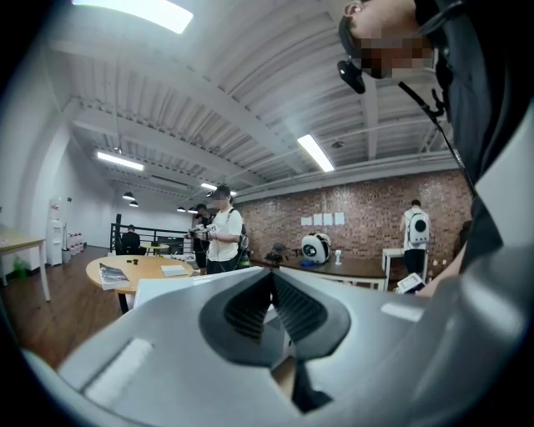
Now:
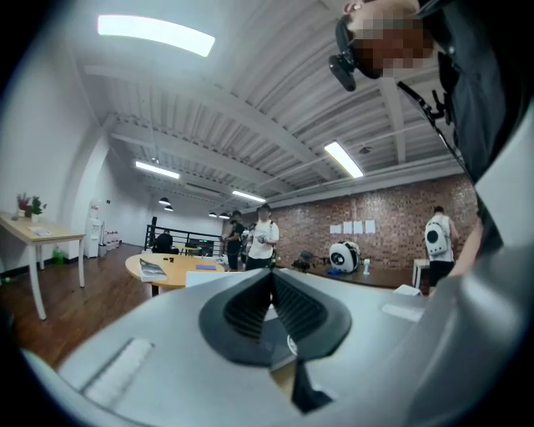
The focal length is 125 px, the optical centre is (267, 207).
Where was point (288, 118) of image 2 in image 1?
[262, 107]
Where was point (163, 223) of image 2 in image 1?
[129, 221]
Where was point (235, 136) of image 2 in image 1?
[205, 124]
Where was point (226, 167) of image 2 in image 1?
[194, 157]
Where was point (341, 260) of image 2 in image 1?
[313, 252]
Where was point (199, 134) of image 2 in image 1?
[166, 121]
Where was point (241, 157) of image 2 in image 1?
[210, 147]
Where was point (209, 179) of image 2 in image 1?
[176, 171]
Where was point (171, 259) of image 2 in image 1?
[135, 261]
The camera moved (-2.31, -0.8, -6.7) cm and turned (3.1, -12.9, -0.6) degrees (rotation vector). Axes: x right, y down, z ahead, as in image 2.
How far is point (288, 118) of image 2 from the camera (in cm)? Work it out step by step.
Match in image 1: (262, 107)
Lens distortion: too large to triangulate
Depth by eye ≈ 166.4 cm
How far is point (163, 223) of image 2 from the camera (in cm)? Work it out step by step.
Match in image 1: (129, 221)
Lens distortion: too large to triangulate
Depth by eye ≈ 394.2 cm
